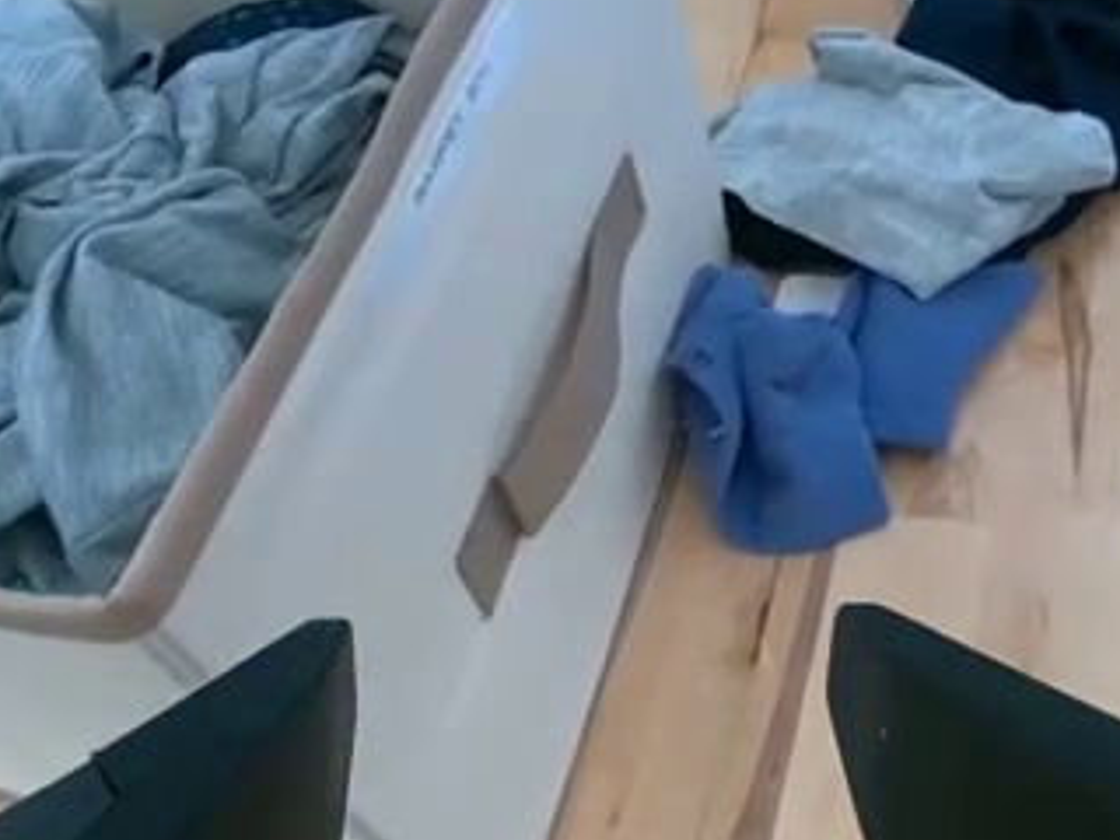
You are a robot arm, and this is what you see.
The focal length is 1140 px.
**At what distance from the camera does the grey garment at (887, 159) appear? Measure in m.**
That's 0.440 m.

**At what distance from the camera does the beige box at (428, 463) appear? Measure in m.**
That's 0.250 m.

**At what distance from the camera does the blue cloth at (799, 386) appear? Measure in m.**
That's 0.383 m.

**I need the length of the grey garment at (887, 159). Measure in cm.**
around 13.5 cm

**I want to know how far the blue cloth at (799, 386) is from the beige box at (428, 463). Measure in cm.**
About 17.9 cm apart.

